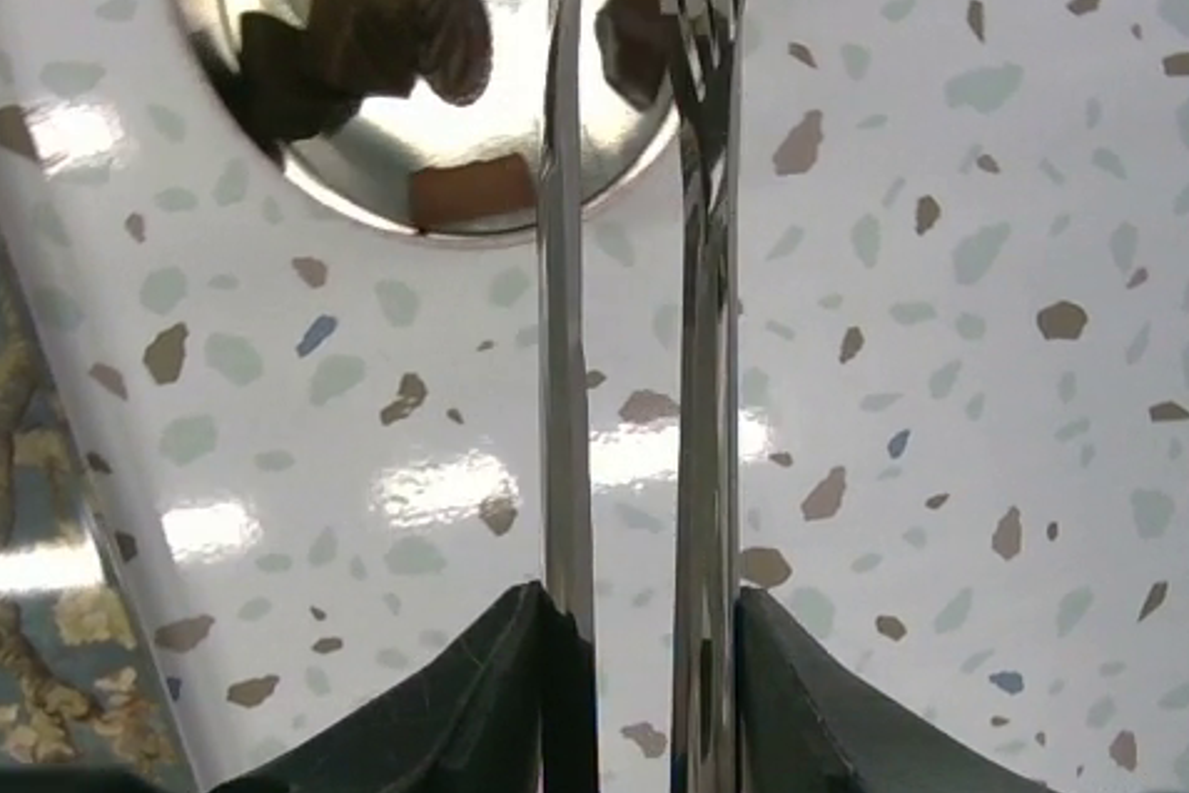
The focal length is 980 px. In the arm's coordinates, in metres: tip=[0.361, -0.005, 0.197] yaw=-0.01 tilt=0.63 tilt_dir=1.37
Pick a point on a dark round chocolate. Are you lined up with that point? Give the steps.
Dark round chocolate: at (447, 6)
Where the gripper would land, going straight down: (566, 401)
Error right in the picture ≈ -0.033 m
Error up in the picture ≈ 0.114 m
Picture right, in the arm's axes = (cos(yaw), sin(yaw)) = (cos(-0.01), sin(-0.01)) = (1.000, -0.010)
Picture up, in the arm's axes = (-sin(yaw), cos(yaw)) = (0.010, 1.000)
Move = error right × picture right + error up × picture up = -0.033 × (1.000, -0.010) + 0.114 × (0.010, 1.000) = (-0.032, 0.114) m
Goal = tip + move = (0.361, -0.005) + (-0.032, 0.114) = (0.329, 0.109) m
Distance to move = √((-0.032)² + 0.114²) = 0.118 m
Lined up (within 0.02 m)? 0.118 ≥ 0.02, so no
